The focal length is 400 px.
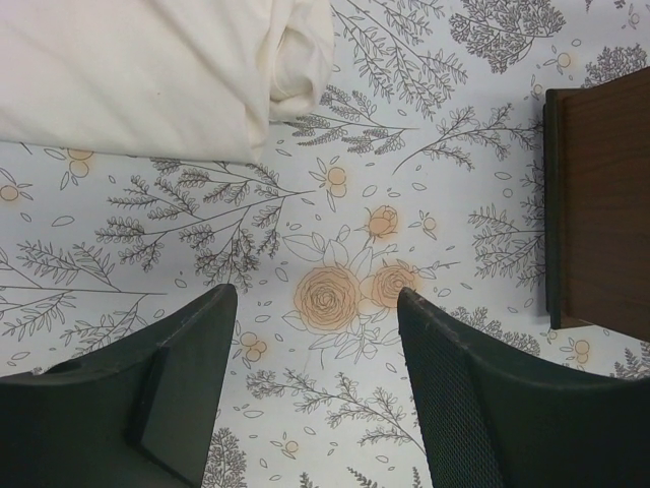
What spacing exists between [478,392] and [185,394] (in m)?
0.07

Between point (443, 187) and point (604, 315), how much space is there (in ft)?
0.37

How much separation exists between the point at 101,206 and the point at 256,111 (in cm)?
9.9

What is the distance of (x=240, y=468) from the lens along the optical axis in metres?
0.24

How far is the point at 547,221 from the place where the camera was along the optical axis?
0.25 metres

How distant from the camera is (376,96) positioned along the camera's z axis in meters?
0.23

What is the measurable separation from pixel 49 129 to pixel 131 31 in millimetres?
63

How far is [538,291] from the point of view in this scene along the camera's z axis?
0.847ft

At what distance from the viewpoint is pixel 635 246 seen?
194 millimetres

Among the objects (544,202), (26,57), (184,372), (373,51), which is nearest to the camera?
(184,372)

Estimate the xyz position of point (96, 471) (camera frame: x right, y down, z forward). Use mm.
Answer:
(-36, 36, 64)

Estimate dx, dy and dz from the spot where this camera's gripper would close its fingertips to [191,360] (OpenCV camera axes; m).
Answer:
(-0.031, 0.011, -0.048)

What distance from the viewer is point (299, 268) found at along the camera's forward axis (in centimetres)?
23.3

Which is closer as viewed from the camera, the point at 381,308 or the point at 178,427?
the point at 178,427

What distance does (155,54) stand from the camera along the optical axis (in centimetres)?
19.3

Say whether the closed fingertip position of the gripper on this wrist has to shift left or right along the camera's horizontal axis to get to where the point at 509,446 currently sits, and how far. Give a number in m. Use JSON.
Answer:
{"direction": "right", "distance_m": 0.032}

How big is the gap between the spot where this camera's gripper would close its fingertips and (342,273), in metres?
0.09

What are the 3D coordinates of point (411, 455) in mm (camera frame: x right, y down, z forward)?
(61, 133, 253)

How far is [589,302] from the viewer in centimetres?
22.5

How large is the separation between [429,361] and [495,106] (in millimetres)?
198

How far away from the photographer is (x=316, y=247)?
0.765 ft

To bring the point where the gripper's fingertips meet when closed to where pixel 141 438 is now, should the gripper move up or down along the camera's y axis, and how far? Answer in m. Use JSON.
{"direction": "down", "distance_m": 0.018}

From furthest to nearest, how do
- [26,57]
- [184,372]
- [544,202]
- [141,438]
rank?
1. [544,202]
2. [26,57]
3. [184,372]
4. [141,438]

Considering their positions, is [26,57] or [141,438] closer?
[141,438]

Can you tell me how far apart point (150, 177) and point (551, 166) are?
0.768 ft

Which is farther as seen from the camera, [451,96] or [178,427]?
[451,96]

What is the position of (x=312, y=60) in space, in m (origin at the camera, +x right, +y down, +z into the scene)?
(-0.002, -0.090, 0.190)
